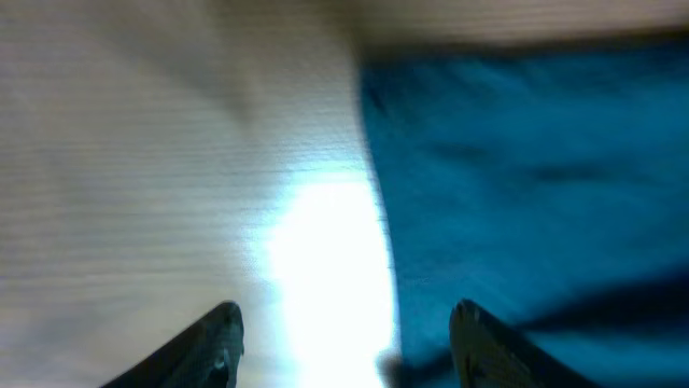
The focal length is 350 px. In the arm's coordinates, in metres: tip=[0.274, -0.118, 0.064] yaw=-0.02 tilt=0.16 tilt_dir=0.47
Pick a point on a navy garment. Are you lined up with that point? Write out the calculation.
Navy garment: at (530, 147)
Where the gripper would land: (323, 205)
Error right in the image ≈ 0.100 m
Error up in the image ≈ 0.026 m
Image right, in the arm's axes = (cos(yaw), sin(yaw)) = (cos(-0.02), sin(-0.02)) = (1.000, -0.020)
Image up, in the arm's axes = (-sin(yaw), cos(yaw)) = (0.020, 1.000)
Move = error right × image right + error up × image up = 0.100 × (1.000, -0.020) + 0.026 × (0.020, 1.000) = (0.101, 0.024) m
Target = tip + move = (0.274, -0.118) + (0.101, 0.024) = (0.375, -0.094) m
Length of the move = √(0.101² + 0.024²) = 0.104 m
Lined up (within 0.02 m)? 0.104 ≥ 0.02, so no
